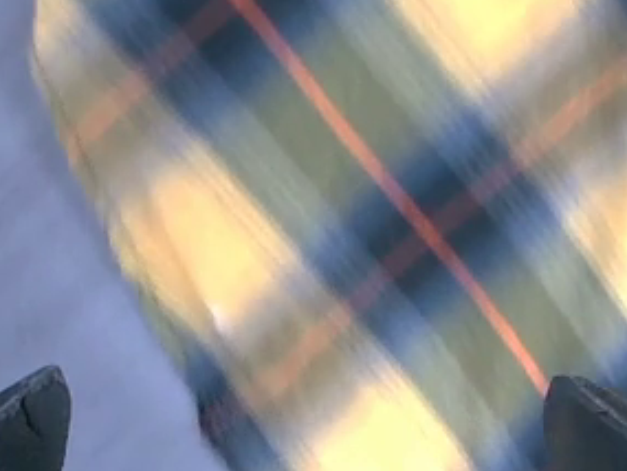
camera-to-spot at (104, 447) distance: 316 mm
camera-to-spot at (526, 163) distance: 292 mm
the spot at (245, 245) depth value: 301 mm
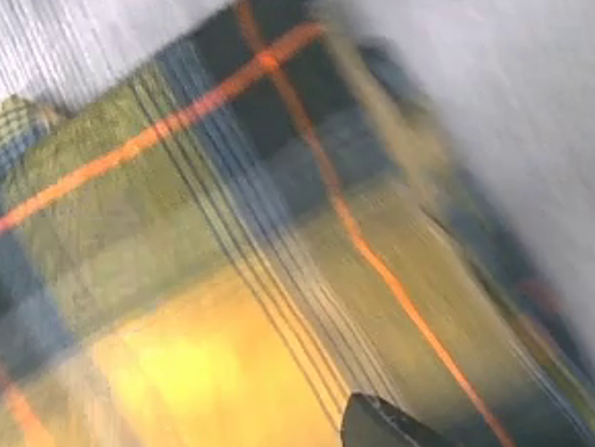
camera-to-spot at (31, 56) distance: 242 mm
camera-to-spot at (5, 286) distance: 205 mm
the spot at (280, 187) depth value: 205 mm
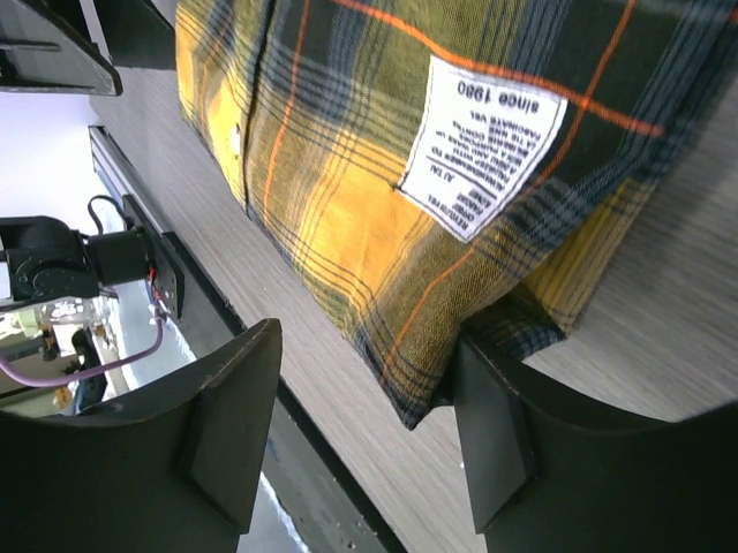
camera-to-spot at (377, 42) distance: 145 mm
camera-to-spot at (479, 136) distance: 132 mm
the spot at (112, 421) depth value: 61 mm
